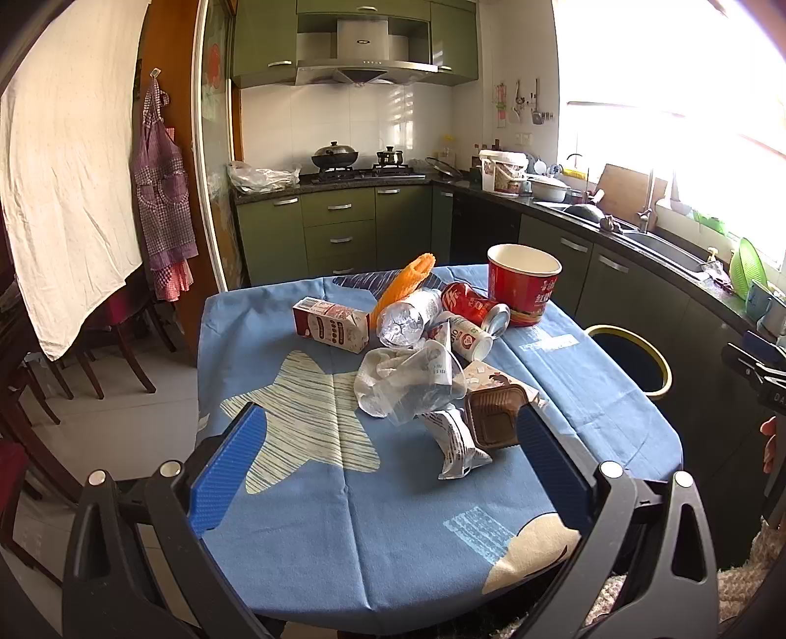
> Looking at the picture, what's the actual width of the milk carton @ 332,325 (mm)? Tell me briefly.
64 millimeters
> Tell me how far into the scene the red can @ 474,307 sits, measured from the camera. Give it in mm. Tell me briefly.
I'd estimate 437 millimeters.
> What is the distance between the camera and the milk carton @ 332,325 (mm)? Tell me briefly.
427 millimeters.
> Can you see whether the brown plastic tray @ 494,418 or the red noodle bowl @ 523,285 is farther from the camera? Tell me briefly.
The red noodle bowl, I'd say.
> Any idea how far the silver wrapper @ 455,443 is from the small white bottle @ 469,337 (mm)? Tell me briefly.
Around 169 millimeters, point to point.
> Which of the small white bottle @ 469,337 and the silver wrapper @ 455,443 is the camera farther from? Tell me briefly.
That's the small white bottle.
